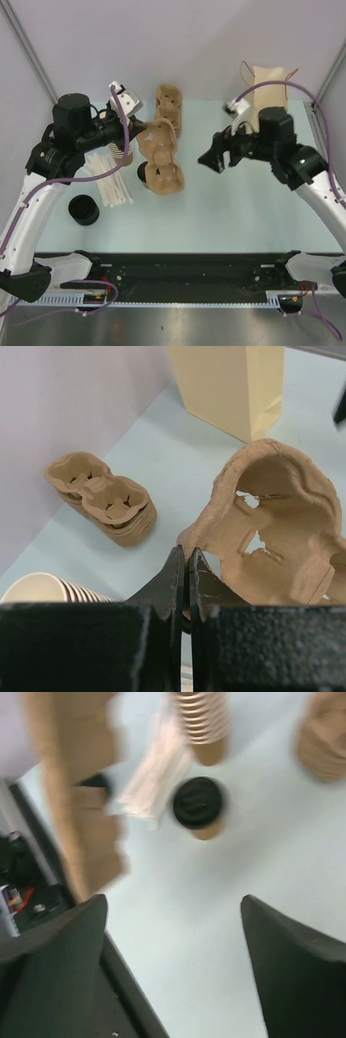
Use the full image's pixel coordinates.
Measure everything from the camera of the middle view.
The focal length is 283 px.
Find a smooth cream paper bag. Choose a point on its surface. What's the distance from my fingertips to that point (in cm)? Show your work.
Where the fingertips would meet: at (187, 554), depth ~ 14.9 cm
Smooth cream paper bag: at (235, 386), depth ~ 51.8 cm
Ahead = object depth - fingertip depth = 51.8 - 14.9 = 36.9 cm
Right of the fingertips ~ 8.5 cm
Down from the fingertips ~ -26.6 cm
Straight-line distance = sqrt(ahead**2 + right**2 + down**2) = sqrt(36.9**2 + 8.5**2 + (-26.6)**2) = 46.3 cm
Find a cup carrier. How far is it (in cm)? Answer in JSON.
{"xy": [296, 533], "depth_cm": 18.5}
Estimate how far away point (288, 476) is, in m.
0.152
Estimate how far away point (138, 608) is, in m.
0.036
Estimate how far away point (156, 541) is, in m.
0.592
